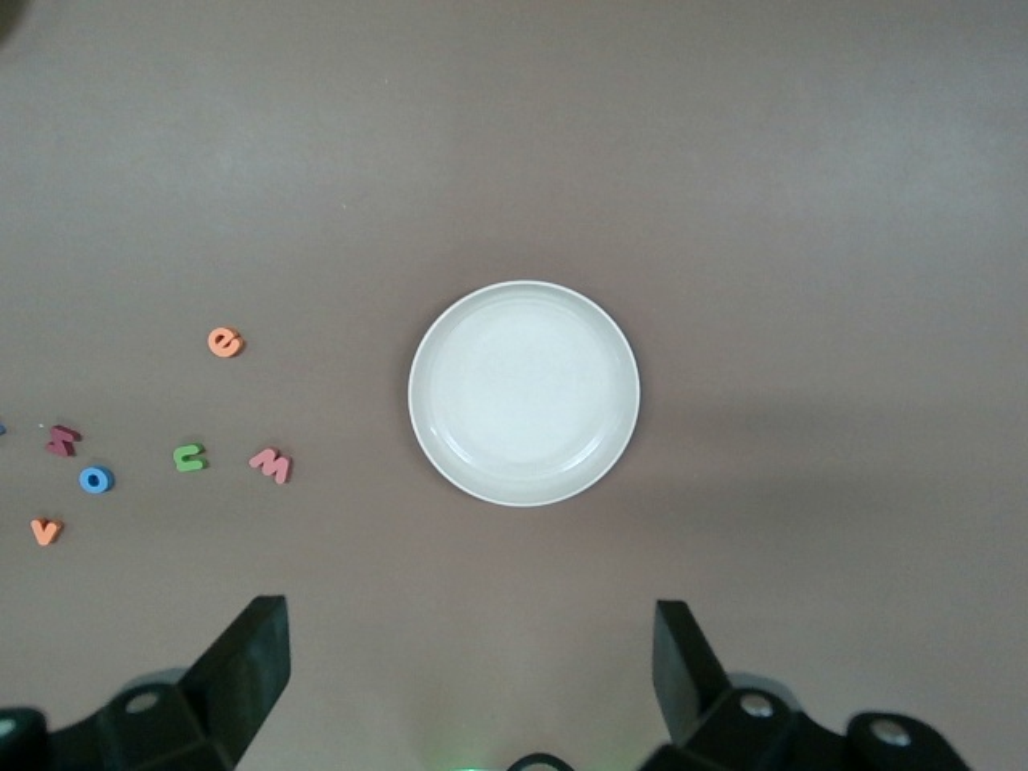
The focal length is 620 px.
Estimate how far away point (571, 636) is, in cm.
61.2
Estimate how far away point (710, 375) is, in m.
0.56
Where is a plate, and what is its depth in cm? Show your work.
Location: (522, 392)
Edges: (408, 393), (638, 393)
Size in the image = 638 - 408 = 230 px
True size ~ 19.8 cm
Distance = focal length * true size / size in the image = 620 * 19.8 / 230 = 53.4 cm
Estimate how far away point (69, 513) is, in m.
0.58
